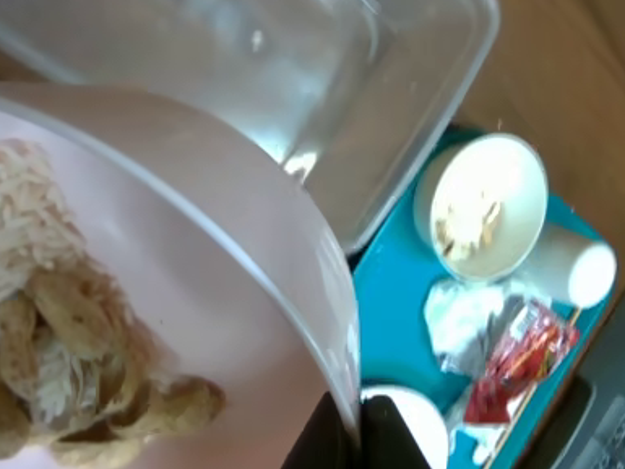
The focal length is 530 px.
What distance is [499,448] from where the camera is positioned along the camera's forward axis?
555mm

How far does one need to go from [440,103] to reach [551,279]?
211 millimetres

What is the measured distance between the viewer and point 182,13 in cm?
34.1

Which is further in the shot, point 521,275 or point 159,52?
point 521,275

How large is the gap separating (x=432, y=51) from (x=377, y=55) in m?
0.04

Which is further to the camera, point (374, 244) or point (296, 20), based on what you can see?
point (374, 244)

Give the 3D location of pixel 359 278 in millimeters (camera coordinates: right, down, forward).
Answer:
(40, 36, 436)

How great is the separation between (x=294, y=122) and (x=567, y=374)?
44.8 cm

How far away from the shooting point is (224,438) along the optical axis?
0.14 metres

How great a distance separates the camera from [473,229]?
17.85 inches

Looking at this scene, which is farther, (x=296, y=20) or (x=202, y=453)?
(x=296, y=20)

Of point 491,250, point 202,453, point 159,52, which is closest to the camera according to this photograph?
point 202,453

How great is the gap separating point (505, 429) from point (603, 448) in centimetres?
10.4

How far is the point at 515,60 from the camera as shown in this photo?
0.45m

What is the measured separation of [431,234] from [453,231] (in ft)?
0.16

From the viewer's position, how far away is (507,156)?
42.2 centimetres

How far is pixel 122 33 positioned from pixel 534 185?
1.086 feet

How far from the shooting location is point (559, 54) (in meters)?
0.47

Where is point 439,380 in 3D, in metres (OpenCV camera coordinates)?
(0.122, 0.140, 0.499)

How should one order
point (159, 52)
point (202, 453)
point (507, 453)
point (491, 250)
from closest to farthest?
point (202, 453), point (159, 52), point (491, 250), point (507, 453)

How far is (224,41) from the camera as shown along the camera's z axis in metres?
0.35

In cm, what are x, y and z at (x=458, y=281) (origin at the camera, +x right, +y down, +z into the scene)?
(13.1, 4.2, 46.2)

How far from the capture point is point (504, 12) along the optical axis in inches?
17.24
